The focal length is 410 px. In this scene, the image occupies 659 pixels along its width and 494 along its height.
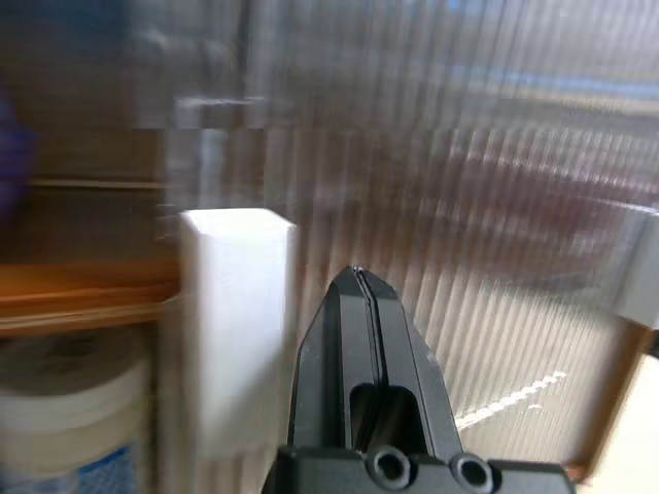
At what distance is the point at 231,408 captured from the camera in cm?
8.7

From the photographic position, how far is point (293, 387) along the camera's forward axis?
7.6 centimetres

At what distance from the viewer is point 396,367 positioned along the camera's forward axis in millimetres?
72

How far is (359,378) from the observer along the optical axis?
0.07 meters

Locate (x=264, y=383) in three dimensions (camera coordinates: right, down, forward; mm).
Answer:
(-14, 30, 88)

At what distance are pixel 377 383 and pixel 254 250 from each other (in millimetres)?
36

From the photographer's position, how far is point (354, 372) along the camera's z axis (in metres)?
0.07

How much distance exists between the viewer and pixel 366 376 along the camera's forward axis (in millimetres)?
70

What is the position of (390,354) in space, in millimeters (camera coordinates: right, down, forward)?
(11, 20, 75)

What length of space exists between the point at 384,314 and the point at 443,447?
2.8 cm

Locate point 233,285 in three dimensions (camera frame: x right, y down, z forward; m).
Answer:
(-0.020, 0.008, 0.084)

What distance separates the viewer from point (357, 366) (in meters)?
0.07

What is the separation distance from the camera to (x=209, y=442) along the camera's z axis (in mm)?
88

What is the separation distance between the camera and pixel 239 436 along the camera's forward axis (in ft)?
0.29
